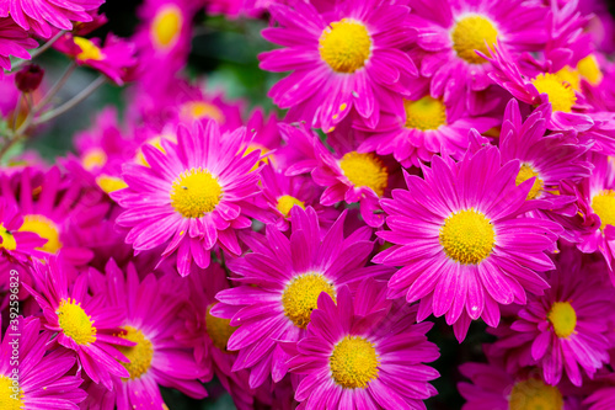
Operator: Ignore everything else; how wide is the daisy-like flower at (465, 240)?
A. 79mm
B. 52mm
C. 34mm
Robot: B. 52mm
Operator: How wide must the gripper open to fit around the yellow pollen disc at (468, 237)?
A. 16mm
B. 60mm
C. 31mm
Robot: A. 16mm
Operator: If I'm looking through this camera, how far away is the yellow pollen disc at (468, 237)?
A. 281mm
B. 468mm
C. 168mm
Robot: A. 281mm
